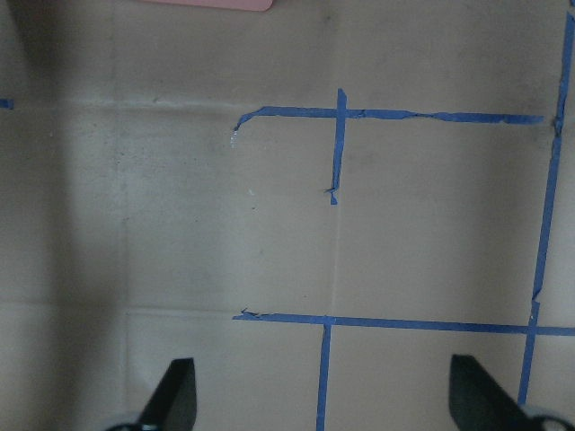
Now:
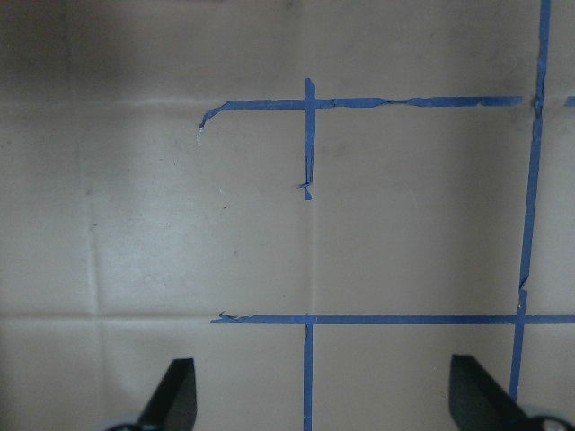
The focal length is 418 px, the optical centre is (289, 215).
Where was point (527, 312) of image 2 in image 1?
[539, 324]
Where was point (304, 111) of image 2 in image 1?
[334, 120]
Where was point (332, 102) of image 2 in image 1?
[362, 113]
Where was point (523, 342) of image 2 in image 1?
[534, 353]
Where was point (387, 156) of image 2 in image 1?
[412, 166]
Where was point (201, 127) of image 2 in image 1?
[236, 130]
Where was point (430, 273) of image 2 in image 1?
[448, 281]
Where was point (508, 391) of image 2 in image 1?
[517, 400]
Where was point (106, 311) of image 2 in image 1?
[132, 302]
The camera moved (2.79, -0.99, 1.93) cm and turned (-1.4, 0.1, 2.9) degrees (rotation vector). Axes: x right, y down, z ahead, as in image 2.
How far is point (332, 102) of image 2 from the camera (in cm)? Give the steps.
In image 1: (362, 113)
Lens distortion: small
With the camera's turn undone = (362, 113) rotated by (1.4, -0.1, -2.9) degrees = (356, 99)
Shift in x = 356 - 332 = 24 px
Pixels from centre = 356 - 289 = 67 px
Depth = (focal length * move right - pixels from centre * move ahead) / shift = (418 * 2.79 - 67 * 1.93) / 24 = (1166.22 - 129.31) / 24 = 1036.91 / 24 = 43.2 cm
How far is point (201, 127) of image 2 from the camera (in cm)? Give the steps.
In image 1: (236, 130)
Lens distortion: small
With the camera's turn undone = (236, 130) rotated by (1.4, -0.1, -2.9) degrees = (230, 122)
Shift in x = 230 - 201 = 29 px
Pixels from centre = 230 - 289 = -59 px
Depth = (focal length * move right - pixels from centre * move ahead) / shift = (418 * 2.79 - (-59) * 1.93) / 29 = (1166.22 - (-113.87)) / 29 = 1280.09 / 29 = 44.1 cm
